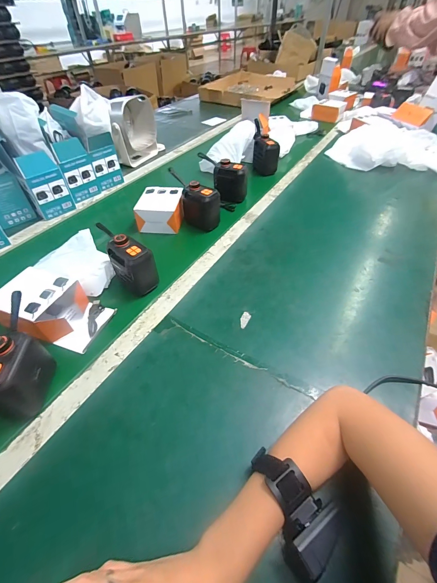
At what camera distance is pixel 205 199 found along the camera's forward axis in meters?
0.632

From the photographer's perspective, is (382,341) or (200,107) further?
(200,107)

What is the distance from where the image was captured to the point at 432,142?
0.971m

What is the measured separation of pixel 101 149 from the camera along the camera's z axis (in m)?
0.760

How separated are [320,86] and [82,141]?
151.0 centimetres

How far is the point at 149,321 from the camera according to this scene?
1.587ft

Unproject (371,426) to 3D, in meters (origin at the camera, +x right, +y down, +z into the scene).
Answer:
(0.149, 0.131, 0.266)

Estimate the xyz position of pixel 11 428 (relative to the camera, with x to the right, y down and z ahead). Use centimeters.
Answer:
(-27.5, 18.1, 36.2)

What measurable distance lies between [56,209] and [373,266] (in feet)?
2.558

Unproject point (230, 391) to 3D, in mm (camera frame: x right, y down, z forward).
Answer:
(17, 143, 390)

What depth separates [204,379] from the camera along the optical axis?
40.4 centimetres

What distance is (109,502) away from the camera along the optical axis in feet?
0.994

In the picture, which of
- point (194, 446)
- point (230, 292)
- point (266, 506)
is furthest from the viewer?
point (230, 292)

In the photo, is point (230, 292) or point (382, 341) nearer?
point (382, 341)

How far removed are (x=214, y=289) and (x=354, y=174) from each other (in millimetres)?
722

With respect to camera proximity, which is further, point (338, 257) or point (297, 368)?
point (338, 257)

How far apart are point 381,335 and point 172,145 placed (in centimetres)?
102.0

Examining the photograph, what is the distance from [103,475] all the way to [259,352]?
26.1 cm

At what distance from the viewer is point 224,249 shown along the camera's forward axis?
62.1cm

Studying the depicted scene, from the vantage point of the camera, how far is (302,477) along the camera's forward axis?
27.1 centimetres

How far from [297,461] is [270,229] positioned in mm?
502

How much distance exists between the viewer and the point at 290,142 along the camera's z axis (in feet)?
3.354

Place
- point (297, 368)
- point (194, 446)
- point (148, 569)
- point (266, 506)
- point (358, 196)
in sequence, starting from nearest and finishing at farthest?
point (148, 569)
point (266, 506)
point (194, 446)
point (297, 368)
point (358, 196)
